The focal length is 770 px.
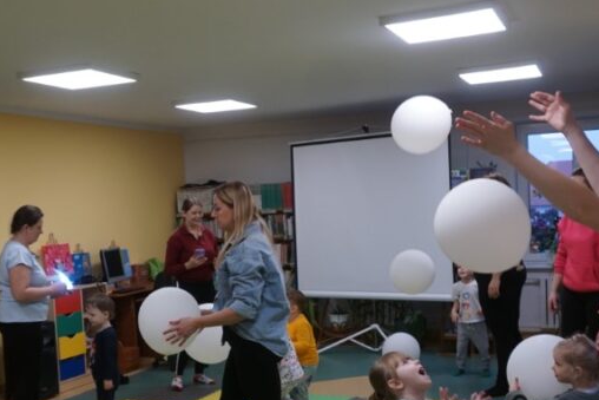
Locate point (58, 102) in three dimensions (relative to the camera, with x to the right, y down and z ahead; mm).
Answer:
(-2175, -883, 6823)

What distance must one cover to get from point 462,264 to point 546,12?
2.45 meters

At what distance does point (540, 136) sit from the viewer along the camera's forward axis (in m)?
8.41

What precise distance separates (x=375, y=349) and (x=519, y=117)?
286 cm

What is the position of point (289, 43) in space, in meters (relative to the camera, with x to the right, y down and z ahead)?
(-0.07, -1.01, 5.08)

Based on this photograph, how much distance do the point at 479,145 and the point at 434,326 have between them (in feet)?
22.3

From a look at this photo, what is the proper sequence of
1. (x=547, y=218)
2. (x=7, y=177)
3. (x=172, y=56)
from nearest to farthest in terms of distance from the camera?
(x=172, y=56) → (x=7, y=177) → (x=547, y=218)

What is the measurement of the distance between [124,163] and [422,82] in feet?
11.5

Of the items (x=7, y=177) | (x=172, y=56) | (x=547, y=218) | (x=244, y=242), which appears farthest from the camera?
(x=547, y=218)

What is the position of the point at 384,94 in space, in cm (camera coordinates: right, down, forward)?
(82, -101, 772)

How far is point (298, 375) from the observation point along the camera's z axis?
493cm

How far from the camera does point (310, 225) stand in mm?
8664

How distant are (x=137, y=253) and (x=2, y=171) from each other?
218 centimetres

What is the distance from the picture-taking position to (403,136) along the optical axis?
433cm

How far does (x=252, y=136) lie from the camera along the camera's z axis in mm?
9455

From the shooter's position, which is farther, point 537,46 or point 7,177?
point 7,177

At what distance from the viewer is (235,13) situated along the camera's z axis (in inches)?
166

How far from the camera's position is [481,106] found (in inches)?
335

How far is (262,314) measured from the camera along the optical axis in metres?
3.56

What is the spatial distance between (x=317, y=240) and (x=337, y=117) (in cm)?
148

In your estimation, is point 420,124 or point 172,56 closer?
point 420,124

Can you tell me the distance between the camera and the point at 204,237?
22.1 feet

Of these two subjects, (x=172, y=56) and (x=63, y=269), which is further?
(x=63, y=269)
